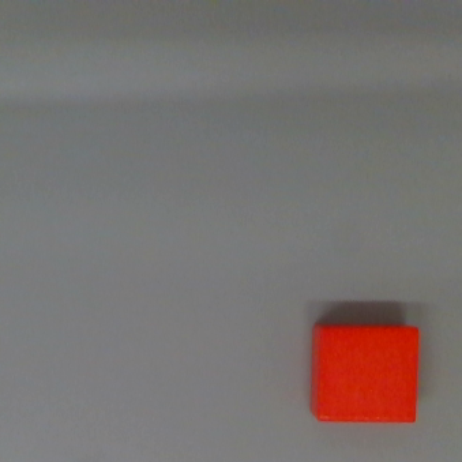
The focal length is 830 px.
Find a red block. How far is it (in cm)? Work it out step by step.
Location: (365, 364)
Endpoints: (312, 374), (417, 374)
Apparent size = 417 - 312 = 105 px
Actual size ≈ 4.7 cm
Distance from the camera = focal length * actual size / apparent size = 830 * 4.7 / 105 = 37.2 cm
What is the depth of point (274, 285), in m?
0.402
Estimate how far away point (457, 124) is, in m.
0.395
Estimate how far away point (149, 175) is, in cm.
39.9
